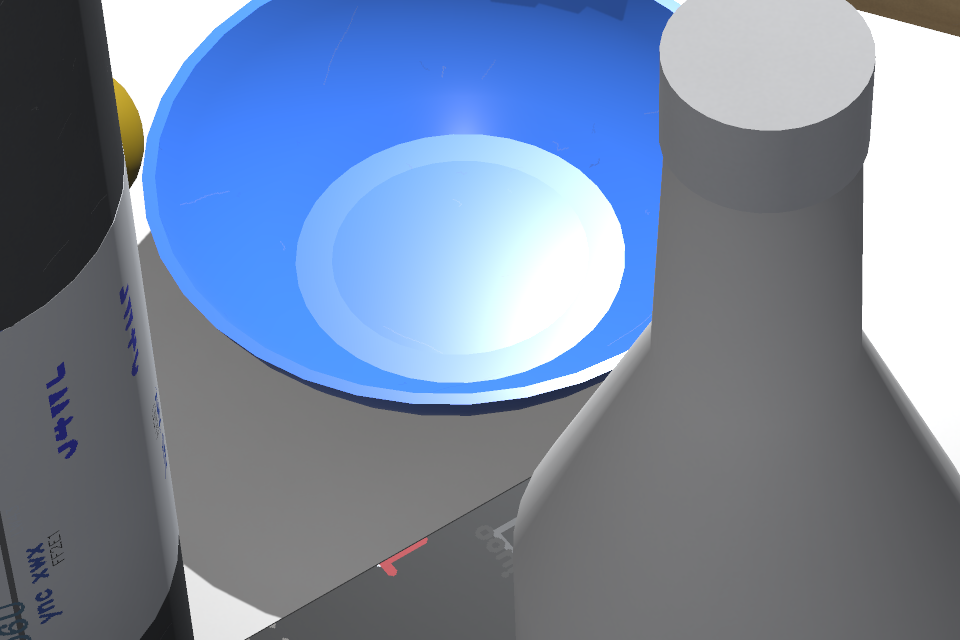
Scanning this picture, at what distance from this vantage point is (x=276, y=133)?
927 millimetres

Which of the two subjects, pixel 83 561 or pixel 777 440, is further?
pixel 83 561

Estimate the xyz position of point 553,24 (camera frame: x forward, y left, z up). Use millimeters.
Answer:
(936, -18, 71)

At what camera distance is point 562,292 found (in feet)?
2.975

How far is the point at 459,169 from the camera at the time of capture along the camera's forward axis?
3.060 ft

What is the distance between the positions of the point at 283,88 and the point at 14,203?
248 millimetres

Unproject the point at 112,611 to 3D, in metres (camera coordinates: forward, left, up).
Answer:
(0.787, 0.074, -0.059)

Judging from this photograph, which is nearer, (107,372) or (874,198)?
(107,372)

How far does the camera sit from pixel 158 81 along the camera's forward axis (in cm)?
96.0

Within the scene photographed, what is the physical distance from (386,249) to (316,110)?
0.134 ft

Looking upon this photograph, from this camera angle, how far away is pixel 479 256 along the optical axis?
36.01 inches

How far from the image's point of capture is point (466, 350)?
2.941 feet

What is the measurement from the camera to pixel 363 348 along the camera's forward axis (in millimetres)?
898

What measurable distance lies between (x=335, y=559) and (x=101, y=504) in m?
0.112

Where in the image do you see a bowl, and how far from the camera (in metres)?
(418, 193), 0.928 metres

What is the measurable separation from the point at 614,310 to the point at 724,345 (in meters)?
0.331

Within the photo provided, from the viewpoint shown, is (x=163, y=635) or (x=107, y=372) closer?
(x=107, y=372)

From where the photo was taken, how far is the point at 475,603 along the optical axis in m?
0.805
